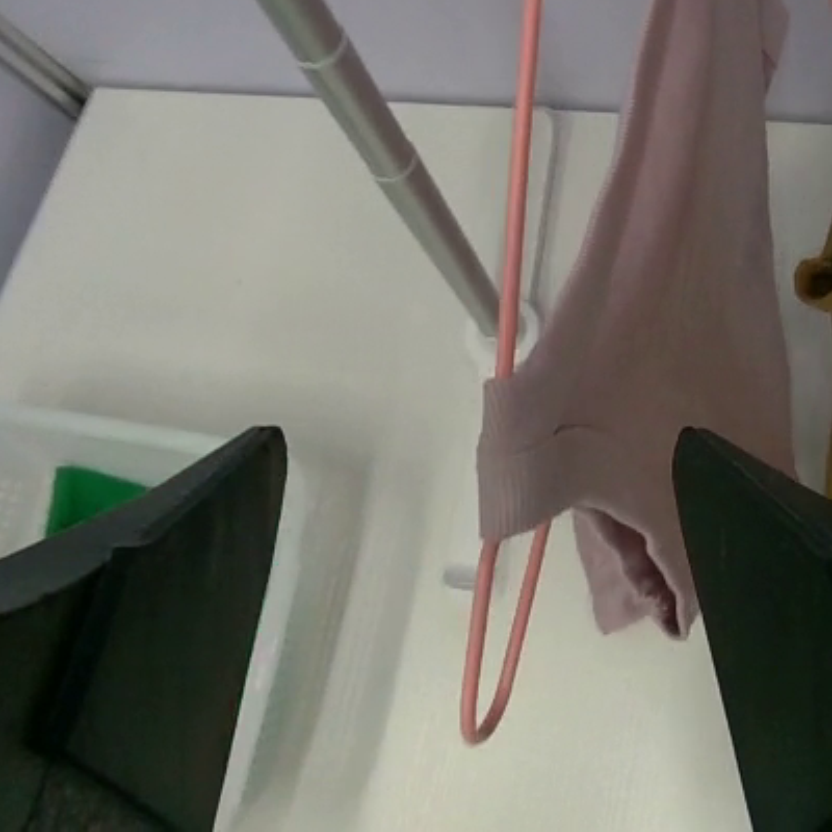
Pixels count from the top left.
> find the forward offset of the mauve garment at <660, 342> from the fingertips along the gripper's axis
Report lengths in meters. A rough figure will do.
approx. 0.11 m
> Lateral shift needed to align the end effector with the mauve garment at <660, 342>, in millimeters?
right: 64 mm
